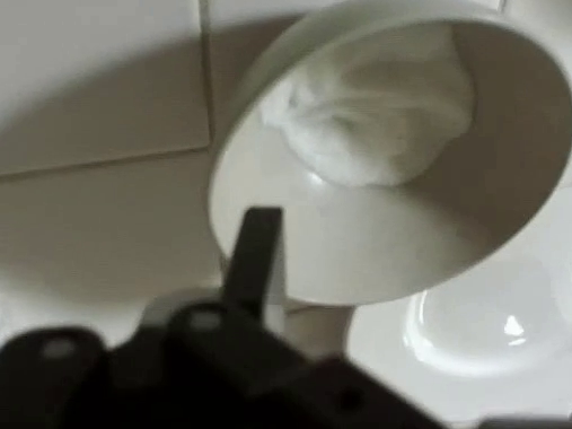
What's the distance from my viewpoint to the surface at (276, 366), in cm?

~10 cm

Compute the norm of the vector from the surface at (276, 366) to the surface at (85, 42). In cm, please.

~20 cm

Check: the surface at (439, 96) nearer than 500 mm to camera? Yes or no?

Yes

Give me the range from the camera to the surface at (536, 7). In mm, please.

~302 mm

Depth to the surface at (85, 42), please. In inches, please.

~11 in

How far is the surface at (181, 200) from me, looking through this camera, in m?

~0.33 m

